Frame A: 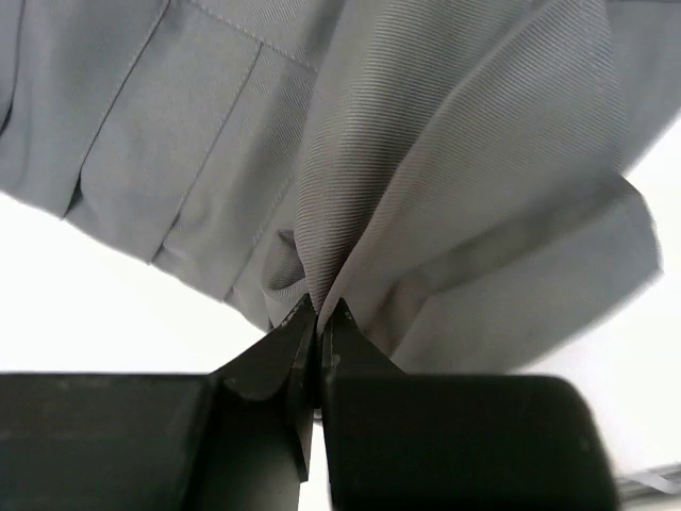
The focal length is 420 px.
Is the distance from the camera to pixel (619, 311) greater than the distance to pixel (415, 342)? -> Yep.
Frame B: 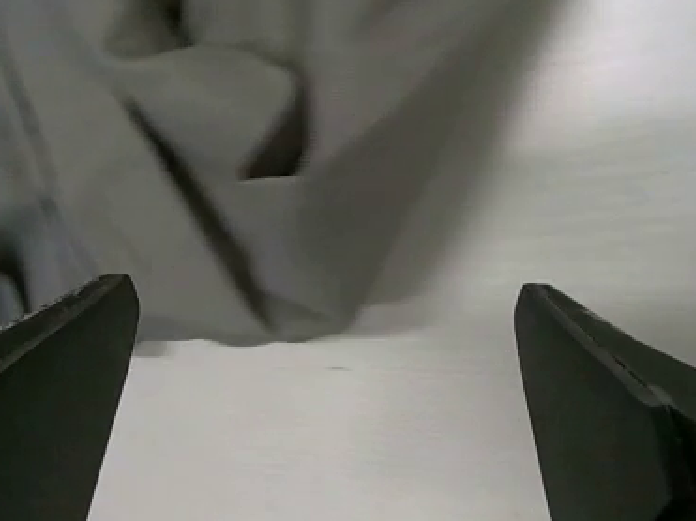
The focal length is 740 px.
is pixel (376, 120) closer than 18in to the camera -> Yep.
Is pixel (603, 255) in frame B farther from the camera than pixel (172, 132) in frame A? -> Yep.
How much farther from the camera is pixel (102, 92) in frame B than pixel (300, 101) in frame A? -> 3.4in.
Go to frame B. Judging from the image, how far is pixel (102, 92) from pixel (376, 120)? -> 4.7in.
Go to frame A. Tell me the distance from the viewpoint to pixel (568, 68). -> 5.3in.
